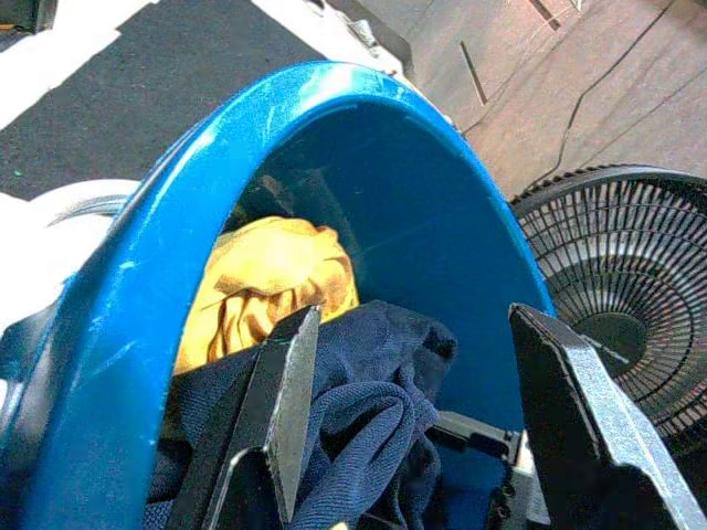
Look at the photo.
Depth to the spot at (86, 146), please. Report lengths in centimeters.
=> Estimated at 72.5 centimeters.
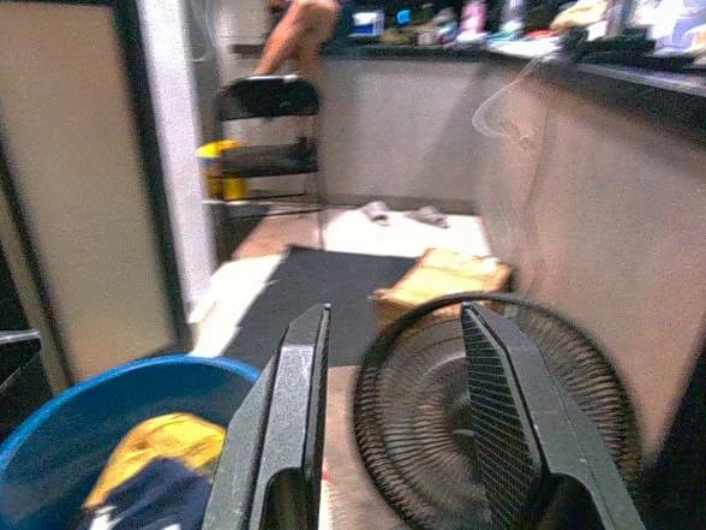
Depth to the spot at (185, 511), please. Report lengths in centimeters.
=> Estimated at 51.6 centimeters.
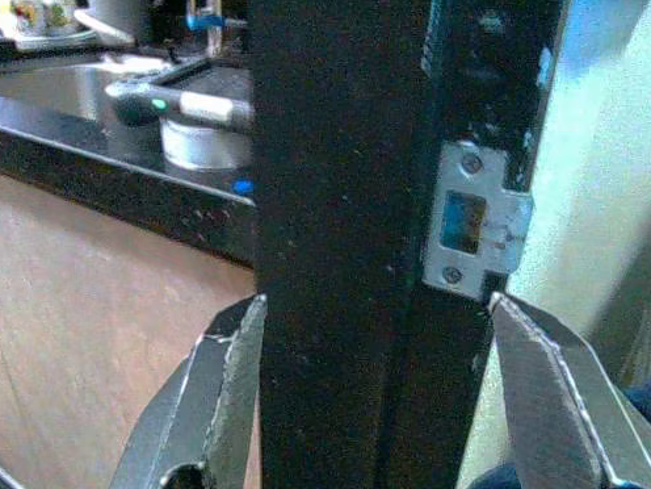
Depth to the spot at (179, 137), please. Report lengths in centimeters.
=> Estimated at 40.0 centimeters.
